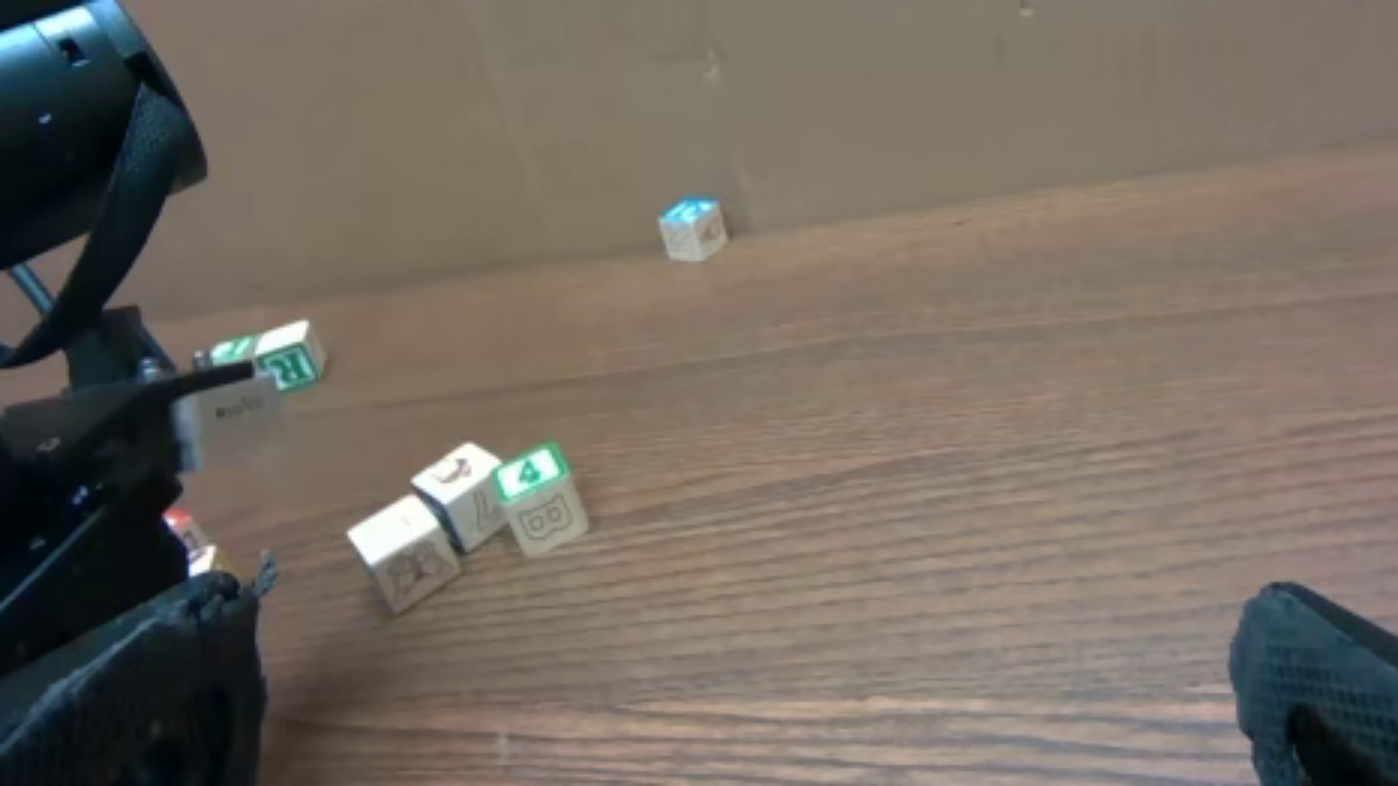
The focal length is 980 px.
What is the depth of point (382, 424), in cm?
53.7
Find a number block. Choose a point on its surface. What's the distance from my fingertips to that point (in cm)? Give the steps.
Where the fingertips would meet: pixel (769, 629), depth: about 9.5 cm
Number block: pixel (535, 490), depth: about 39.5 cm
Forward = object depth - fingertip depth = 39.5 - 9.5 = 30.0 cm
Right of the fingertips: about -9.6 cm
Down from the fingertips: about 5.4 cm
Total distance = sqrt(forward^2 + right^2 + down^2) = sqrt(30.0^2 + (-9.6)^2 + 5.4^2) = 32.0 cm
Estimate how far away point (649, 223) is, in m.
0.669
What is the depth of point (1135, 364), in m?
0.424
